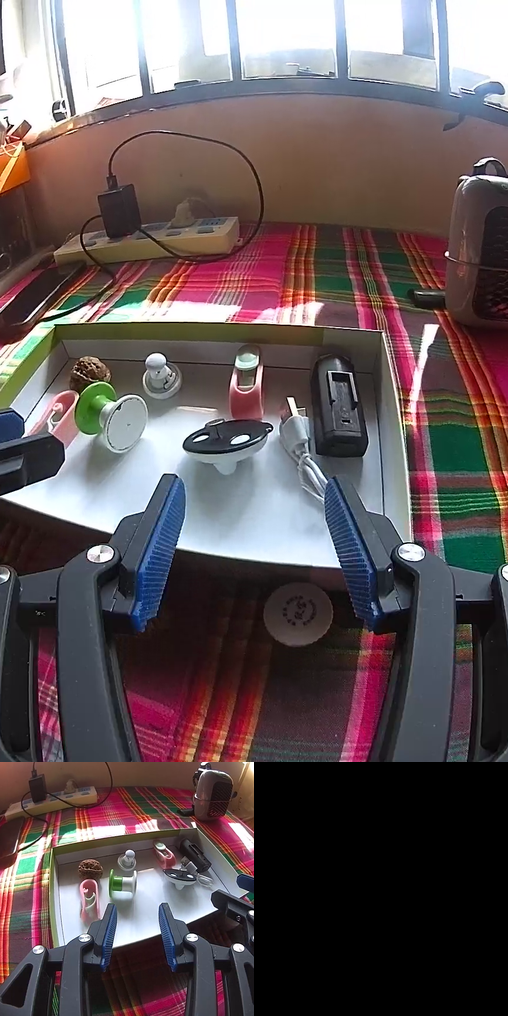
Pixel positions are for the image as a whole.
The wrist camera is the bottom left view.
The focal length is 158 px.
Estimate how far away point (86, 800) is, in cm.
35.1
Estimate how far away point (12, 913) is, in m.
0.15
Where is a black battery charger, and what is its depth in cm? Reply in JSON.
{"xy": [195, 855], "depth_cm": 23.3}
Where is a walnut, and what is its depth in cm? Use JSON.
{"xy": [90, 868], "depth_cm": 18.8}
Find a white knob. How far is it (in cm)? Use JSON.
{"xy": [127, 860], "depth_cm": 21.1}
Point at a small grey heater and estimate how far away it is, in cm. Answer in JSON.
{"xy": [212, 799], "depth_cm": 31.0}
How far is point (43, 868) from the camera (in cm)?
21.0
